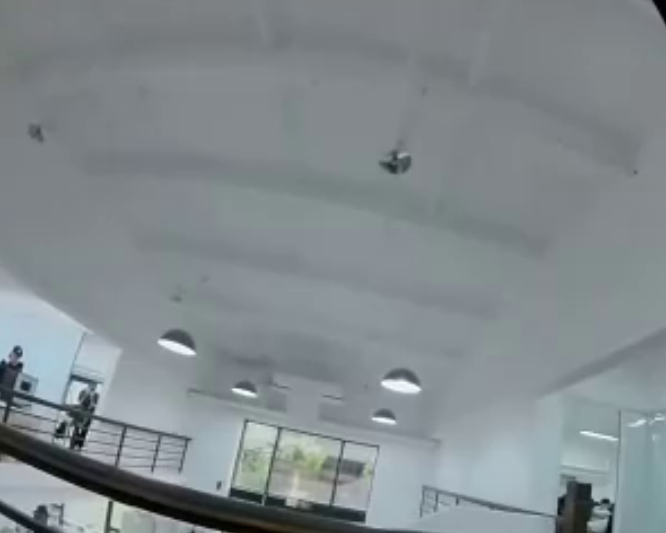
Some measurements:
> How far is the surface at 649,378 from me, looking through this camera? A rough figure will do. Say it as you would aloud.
two hundred eighty-four centimetres
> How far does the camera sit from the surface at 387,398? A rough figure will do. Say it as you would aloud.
six hundred eighty-five centimetres
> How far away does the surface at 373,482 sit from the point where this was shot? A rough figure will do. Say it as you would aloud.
six hundred six centimetres
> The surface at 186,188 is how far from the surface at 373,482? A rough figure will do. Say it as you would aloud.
six hundred six centimetres
